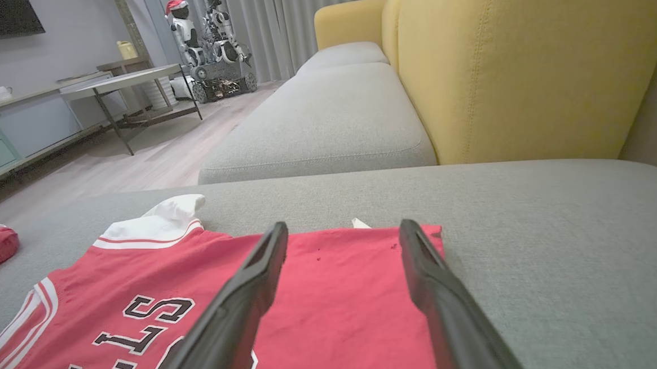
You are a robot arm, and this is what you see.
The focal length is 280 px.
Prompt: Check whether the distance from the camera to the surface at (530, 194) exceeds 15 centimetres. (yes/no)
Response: yes

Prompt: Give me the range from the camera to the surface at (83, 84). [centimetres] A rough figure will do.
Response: 220

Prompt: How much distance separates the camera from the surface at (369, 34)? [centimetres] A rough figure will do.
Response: 256

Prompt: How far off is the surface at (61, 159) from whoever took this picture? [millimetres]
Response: 2211

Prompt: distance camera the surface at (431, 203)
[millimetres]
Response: 322

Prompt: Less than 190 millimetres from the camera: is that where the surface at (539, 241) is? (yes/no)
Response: no

